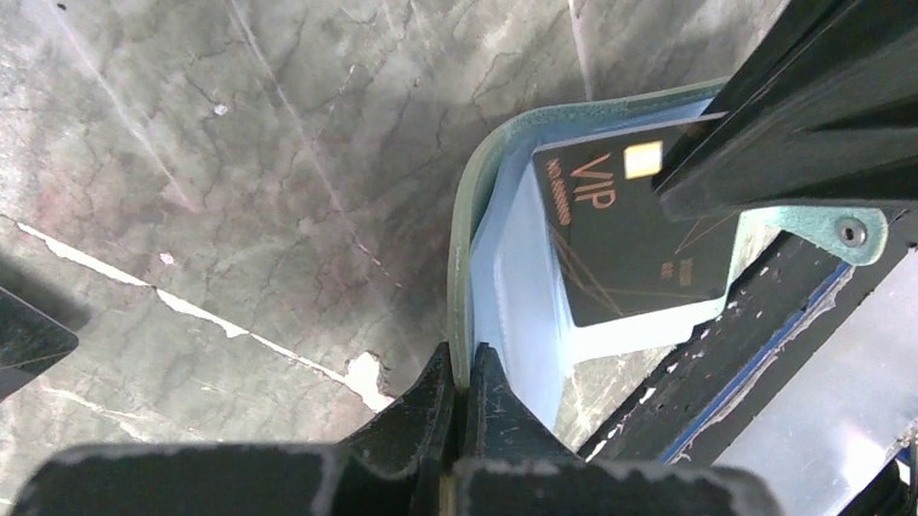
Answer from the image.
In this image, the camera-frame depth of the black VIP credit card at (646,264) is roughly 15.9 cm.
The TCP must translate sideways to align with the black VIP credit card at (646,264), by 5.2 cm right.
